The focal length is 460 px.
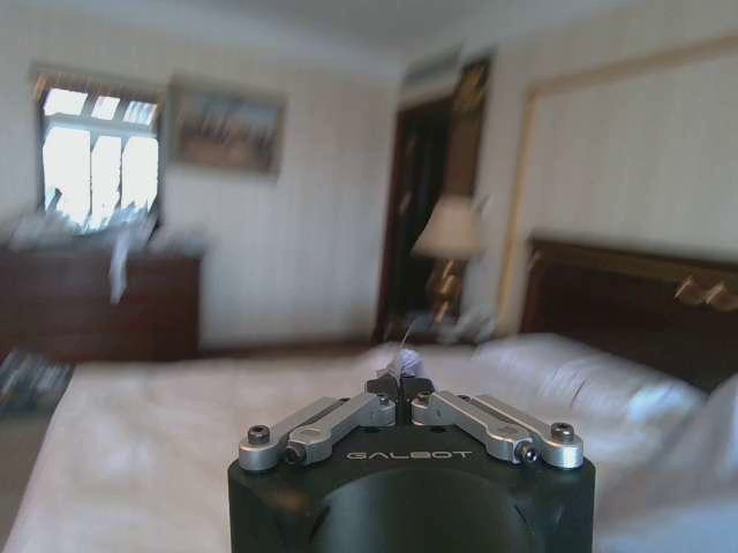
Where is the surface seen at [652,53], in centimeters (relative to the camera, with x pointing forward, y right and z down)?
(195.3, 121.6, -99.0)

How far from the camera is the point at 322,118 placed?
365.5 cm

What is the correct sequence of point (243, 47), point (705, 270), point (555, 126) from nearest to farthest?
point (705, 270) → point (555, 126) → point (243, 47)

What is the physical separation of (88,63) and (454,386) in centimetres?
304.7

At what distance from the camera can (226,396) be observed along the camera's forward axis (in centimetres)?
146.8

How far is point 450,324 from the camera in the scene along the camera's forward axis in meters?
2.74

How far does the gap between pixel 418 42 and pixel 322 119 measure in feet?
3.10

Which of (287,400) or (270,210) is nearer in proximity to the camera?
(287,400)

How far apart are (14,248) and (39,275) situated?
0.19 metres

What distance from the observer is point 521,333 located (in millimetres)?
2522

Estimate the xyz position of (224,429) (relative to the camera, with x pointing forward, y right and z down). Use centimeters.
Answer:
(126.0, -41.0, 41.2)

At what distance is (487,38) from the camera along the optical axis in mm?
2872

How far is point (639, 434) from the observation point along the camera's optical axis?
4.491ft

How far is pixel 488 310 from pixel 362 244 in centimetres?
157.5

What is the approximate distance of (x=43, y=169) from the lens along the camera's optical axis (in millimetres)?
2849

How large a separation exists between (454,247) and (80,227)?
222.0cm

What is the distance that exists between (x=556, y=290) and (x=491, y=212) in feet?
2.35

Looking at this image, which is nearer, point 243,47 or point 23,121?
point 23,121

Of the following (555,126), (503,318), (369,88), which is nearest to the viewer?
(555,126)

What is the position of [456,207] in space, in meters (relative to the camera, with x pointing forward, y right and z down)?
(2.704, 0.502, -0.439)

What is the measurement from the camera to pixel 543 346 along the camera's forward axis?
7.134 ft

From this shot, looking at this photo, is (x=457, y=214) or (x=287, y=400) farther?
(x=457, y=214)

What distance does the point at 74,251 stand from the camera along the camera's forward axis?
2634mm
